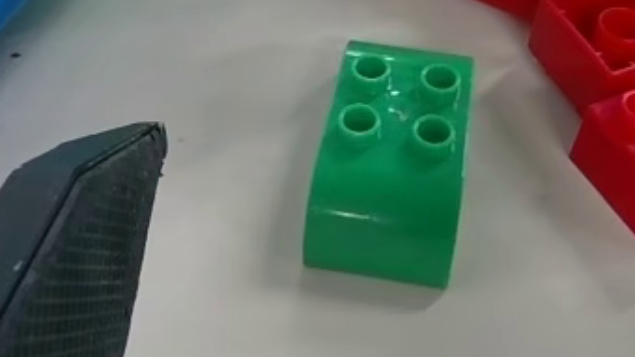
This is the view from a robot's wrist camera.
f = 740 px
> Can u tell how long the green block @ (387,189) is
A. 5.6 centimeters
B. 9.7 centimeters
A
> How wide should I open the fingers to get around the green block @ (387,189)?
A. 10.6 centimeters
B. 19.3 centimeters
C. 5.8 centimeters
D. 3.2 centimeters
D
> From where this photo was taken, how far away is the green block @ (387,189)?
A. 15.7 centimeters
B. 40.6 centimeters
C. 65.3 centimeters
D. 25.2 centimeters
A
